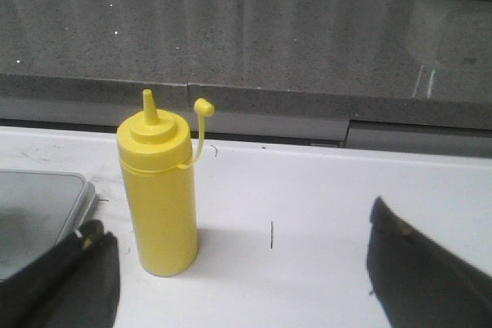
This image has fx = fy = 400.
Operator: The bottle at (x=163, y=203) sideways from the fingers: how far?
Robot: 6.3 cm to the left
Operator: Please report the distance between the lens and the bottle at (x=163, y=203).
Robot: Approx. 34.0 cm
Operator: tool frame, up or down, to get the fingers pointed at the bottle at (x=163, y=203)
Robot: Down
